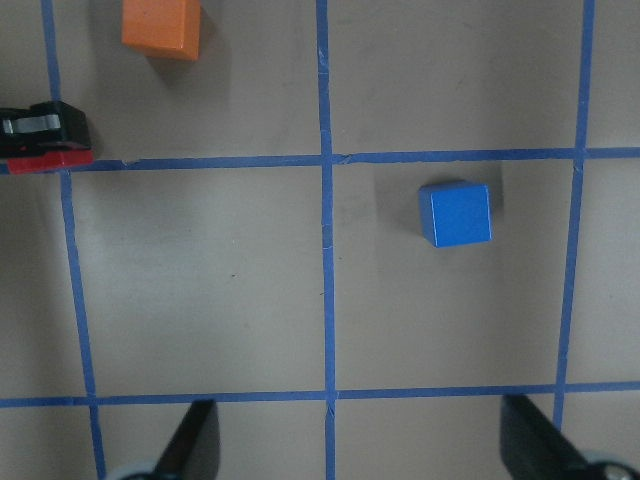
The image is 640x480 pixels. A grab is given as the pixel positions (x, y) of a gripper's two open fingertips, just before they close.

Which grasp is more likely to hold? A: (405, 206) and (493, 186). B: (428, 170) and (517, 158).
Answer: A

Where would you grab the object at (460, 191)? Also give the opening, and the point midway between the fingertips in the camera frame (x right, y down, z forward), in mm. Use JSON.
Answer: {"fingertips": [[444, 168], [458, 253]], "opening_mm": 80, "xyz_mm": [118, -26, 424]}

